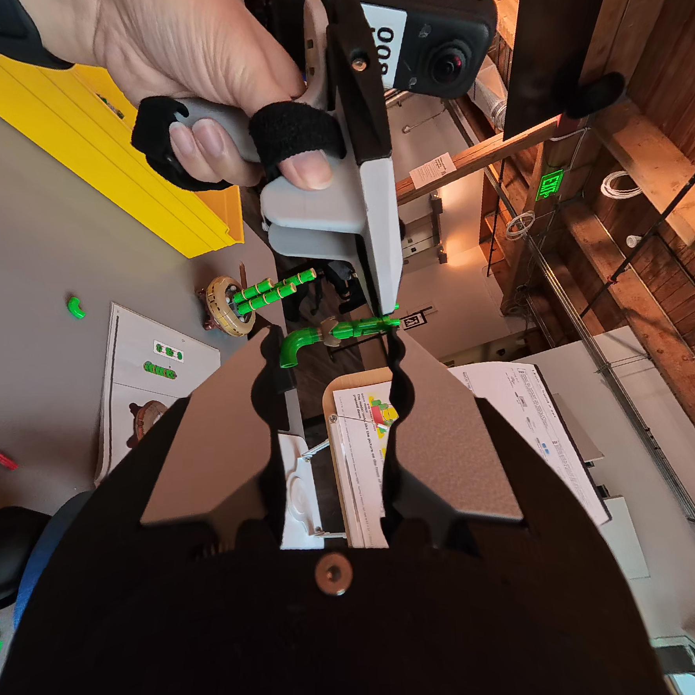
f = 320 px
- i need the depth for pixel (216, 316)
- Close to 47.5 centimetres.
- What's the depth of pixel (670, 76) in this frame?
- It's 260.5 centimetres away.
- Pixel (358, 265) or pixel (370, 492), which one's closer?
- Pixel (358, 265) is closer to the camera.
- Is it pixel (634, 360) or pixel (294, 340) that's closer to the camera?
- Pixel (294, 340) is closer.
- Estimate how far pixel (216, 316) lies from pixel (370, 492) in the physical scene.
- Around 35.1 centimetres.
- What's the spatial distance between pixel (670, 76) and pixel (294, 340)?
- My estimate is 413.6 centimetres.
